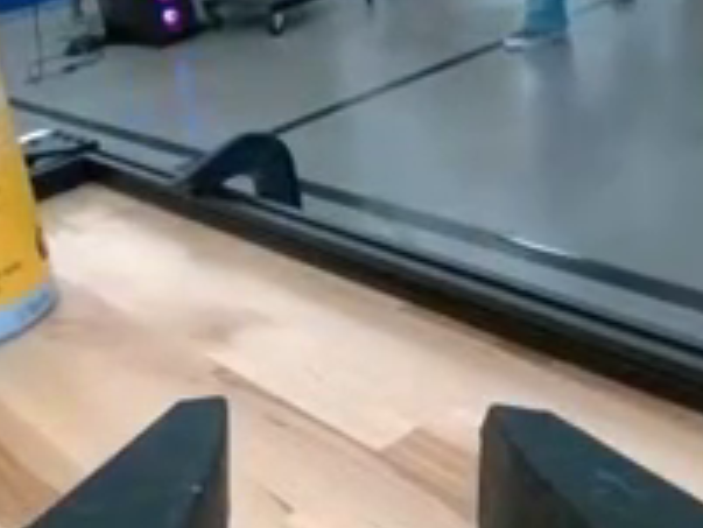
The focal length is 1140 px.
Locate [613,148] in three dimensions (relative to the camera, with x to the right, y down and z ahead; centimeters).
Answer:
(72.5, -32.5, 325.7)

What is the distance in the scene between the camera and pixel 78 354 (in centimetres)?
56.5

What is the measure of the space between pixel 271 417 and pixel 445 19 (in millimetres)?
4608

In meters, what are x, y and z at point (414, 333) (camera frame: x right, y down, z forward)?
(0.028, 0.032, 0.533)

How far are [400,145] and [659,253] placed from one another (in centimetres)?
115.2

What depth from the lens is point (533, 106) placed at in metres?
3.724

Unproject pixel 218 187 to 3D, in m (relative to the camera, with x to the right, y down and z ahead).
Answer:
(-0.085, -0.049, 0.712)

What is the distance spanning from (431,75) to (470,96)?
0.340 metres

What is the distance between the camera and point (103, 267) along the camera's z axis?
2.189 feet

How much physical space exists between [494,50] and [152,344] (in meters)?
3.923

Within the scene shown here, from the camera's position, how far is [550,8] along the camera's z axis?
420.0 centimetres

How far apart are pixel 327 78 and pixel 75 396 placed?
392.5 cm

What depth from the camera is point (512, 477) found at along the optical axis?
0.311ft

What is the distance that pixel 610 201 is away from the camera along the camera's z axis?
293.2 cm

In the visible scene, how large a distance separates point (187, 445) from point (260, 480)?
35.8cm

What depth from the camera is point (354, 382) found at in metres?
0.501

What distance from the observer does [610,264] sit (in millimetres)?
2616

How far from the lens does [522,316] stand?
0.505m
